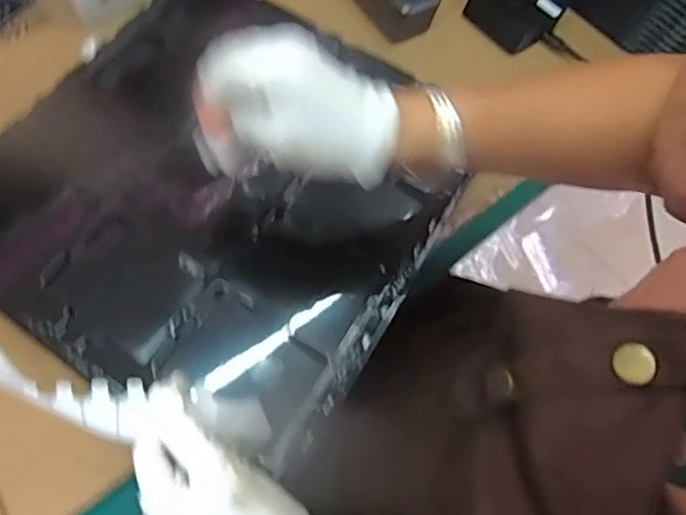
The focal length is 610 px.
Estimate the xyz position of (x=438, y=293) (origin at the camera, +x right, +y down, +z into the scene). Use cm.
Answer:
(8.6, 3.1, 60.7)

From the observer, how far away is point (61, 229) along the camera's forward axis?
447 mm

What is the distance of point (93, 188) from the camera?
46.7 cm

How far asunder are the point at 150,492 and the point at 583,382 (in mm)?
230

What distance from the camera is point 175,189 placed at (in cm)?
49.2

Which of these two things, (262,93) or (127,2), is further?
(127,2)

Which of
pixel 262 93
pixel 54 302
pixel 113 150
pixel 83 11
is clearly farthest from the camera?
pixel 83 11

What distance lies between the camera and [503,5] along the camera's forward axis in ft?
2.196

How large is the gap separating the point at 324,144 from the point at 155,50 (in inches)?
10.58

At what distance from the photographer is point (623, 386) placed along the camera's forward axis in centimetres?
30.4

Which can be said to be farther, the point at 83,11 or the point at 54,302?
the point at 83,11

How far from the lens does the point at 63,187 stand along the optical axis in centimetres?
45.7

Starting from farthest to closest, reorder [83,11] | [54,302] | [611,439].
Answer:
[83,11] > [54,302] > [611,439]

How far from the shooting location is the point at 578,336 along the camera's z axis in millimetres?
325

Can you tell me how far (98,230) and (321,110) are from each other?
0.215 metres

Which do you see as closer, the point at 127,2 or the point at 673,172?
the point at 673,172

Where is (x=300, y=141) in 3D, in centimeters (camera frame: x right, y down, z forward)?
(-2.6, -7.0, 36.3)

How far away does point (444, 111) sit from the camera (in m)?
0.388

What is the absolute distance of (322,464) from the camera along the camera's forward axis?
600 millimetres

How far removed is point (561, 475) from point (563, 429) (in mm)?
20

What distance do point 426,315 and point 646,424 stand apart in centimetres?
30.6

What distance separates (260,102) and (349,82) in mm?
56

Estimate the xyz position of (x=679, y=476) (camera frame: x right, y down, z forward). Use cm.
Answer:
(13.1, 8.6, 28.5)
